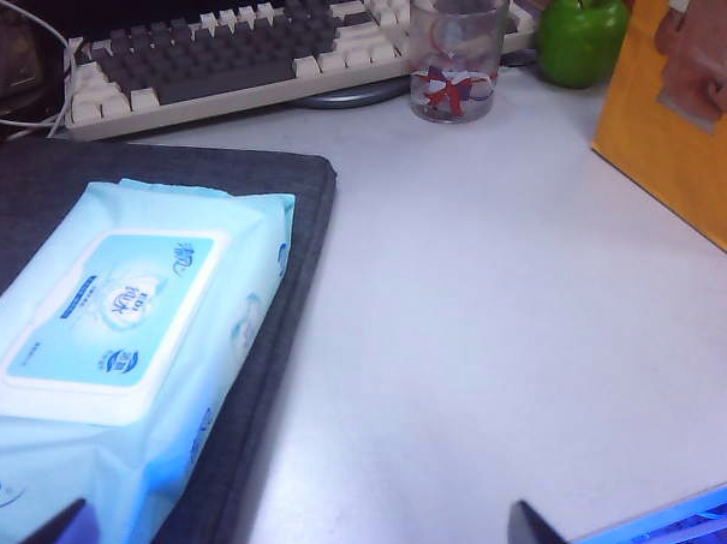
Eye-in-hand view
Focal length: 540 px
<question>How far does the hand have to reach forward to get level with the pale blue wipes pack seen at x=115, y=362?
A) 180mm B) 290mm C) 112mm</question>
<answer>C</answer>
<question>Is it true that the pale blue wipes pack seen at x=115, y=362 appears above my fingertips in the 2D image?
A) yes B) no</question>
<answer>A</answer>
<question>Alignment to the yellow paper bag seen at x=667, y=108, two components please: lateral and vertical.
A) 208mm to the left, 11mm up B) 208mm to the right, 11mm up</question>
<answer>B</answer>
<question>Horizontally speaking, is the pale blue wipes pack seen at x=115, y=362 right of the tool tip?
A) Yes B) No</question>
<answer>B</answer>
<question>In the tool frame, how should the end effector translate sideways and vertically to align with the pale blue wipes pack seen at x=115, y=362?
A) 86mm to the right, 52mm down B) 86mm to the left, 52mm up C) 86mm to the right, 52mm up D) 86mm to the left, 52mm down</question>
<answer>D</answer>
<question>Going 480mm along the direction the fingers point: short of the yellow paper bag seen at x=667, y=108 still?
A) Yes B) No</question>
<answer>B</answer>
